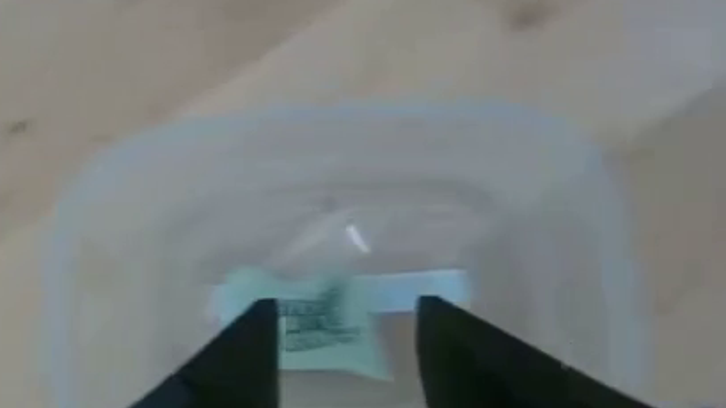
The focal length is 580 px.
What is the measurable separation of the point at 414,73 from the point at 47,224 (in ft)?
0.466

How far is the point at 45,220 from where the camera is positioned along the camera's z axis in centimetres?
19.8

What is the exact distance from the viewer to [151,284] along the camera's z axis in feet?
0.631

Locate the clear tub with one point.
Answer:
[339,274]

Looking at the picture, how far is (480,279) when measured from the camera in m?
0.187

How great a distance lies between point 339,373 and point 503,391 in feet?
0.398

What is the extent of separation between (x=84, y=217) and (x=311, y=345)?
0.094 meters

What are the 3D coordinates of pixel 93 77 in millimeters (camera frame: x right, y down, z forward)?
(-101, -47, 204)

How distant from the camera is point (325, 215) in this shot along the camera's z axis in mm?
193

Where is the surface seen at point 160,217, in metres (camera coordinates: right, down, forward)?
(-0.072, 0.005, 0.195)

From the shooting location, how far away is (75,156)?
200mm

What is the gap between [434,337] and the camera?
96 millimetres

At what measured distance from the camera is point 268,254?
191 millimetres

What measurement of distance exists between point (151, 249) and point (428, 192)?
9.7 centimetres

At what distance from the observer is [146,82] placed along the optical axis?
0.203 metres
